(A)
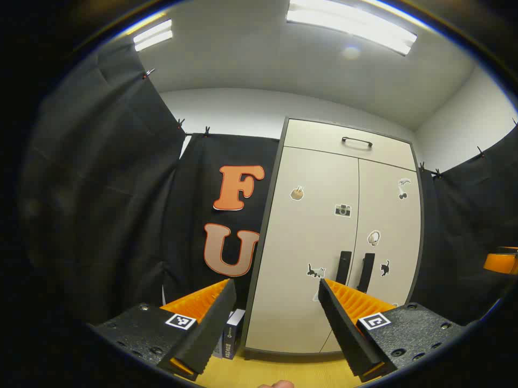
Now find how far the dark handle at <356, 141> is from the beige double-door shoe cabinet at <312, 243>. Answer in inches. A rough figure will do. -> 17
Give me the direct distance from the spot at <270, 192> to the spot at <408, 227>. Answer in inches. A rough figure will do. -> 18
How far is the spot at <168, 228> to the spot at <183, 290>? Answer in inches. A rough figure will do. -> 18
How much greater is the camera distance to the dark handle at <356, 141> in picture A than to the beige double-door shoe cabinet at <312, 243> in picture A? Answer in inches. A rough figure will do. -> 4
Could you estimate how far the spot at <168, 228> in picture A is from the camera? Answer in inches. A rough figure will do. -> 38
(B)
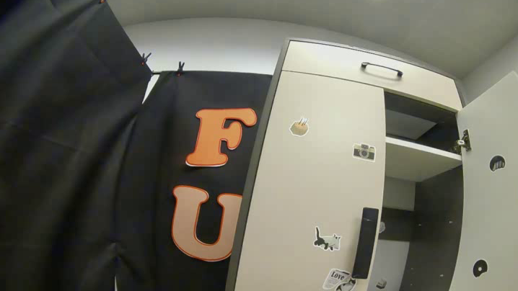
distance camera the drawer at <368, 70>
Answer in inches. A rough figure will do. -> 21
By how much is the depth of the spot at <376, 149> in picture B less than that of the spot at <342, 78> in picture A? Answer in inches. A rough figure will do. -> 46
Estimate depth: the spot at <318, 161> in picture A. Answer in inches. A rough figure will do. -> 20
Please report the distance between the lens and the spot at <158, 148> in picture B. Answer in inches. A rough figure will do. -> 41
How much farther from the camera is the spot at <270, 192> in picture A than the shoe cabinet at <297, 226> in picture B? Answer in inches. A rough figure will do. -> 4
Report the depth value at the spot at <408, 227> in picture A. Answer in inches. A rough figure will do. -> 15
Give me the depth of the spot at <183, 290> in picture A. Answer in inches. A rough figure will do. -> 34
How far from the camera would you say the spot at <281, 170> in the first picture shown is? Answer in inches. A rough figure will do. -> 21
